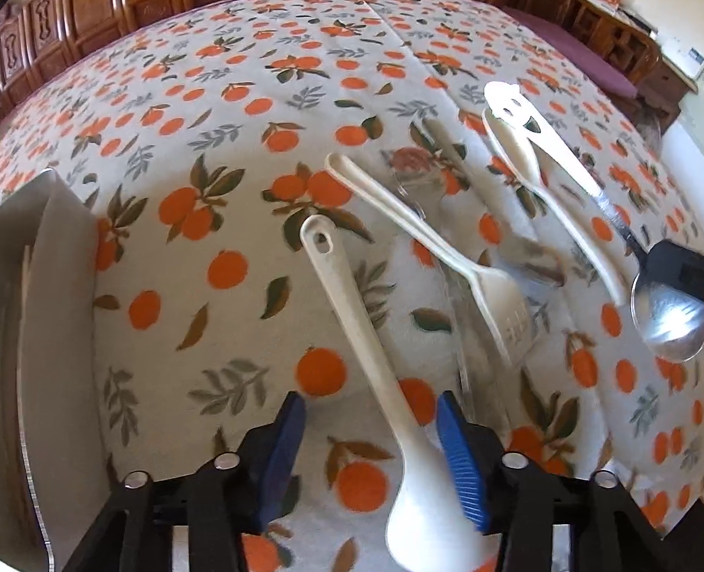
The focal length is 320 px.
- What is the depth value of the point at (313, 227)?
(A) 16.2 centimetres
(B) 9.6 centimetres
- A
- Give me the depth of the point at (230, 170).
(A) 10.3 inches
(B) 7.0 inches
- B
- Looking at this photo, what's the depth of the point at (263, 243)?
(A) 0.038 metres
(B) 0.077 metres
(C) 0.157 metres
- C
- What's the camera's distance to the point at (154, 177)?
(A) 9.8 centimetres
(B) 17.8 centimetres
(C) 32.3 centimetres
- B
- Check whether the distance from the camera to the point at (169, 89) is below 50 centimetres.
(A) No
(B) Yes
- B
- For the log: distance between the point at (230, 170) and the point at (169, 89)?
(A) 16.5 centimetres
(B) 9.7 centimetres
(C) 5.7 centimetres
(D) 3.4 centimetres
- A
